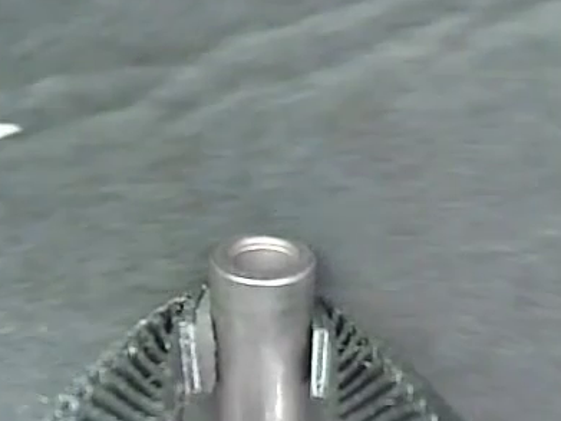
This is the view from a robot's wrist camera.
The camera is separated from the sleeve near (x=261, y=336) by 112 mm.
The distance from the sleeve near (x=261, y=336) to the surface at (x=487, y=285) is 45 mm.
The vector from the surface at (x=521, y=194) to the surface at (x=343, y=153) has a length of 33 mm.
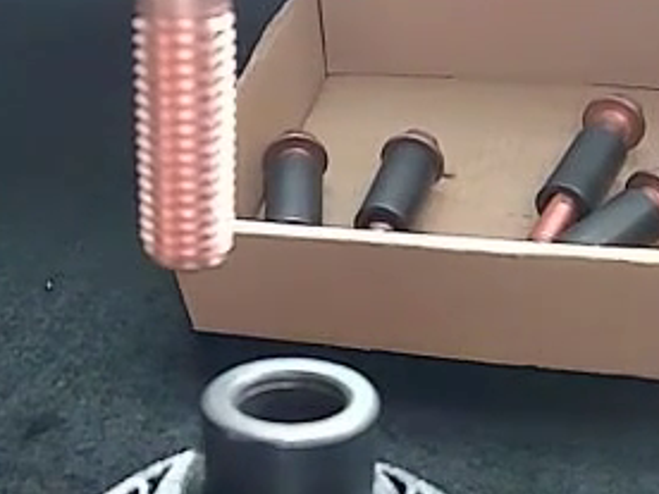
The camera is separated from the cardboard box near (x=488, y=297) by 277 mm.
The distance from the surface at (x=657, y=204) to the surface at (x=619, y=342) is 54 mm.
The vector from the cardboard box near (x=488, y=297) to the surface at (x=103, y=459) has a length of 110 mm.
